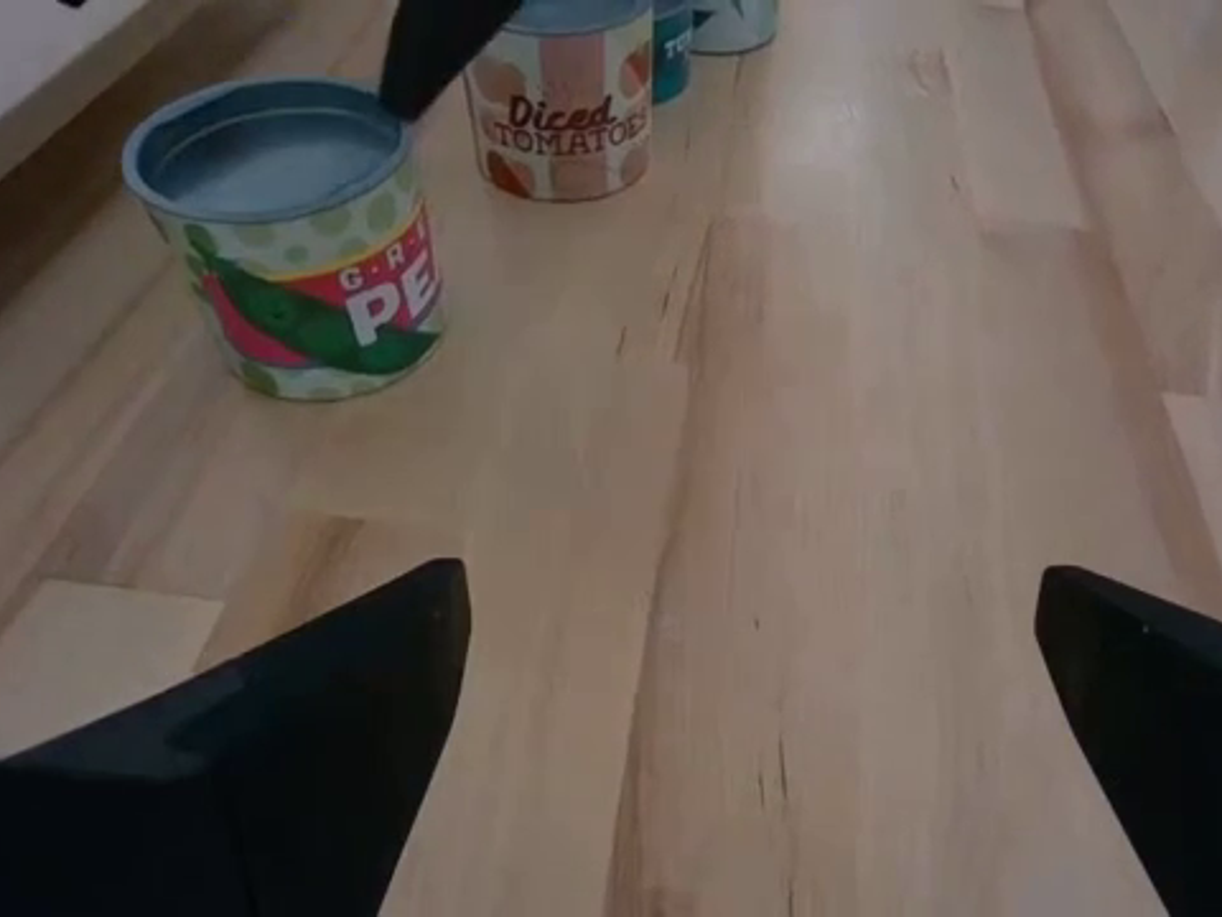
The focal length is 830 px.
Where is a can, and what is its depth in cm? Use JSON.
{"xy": [271, 164], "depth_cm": 20.6}
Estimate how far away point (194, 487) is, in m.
0.202
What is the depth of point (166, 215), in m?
0.180
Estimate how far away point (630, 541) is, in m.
0.201
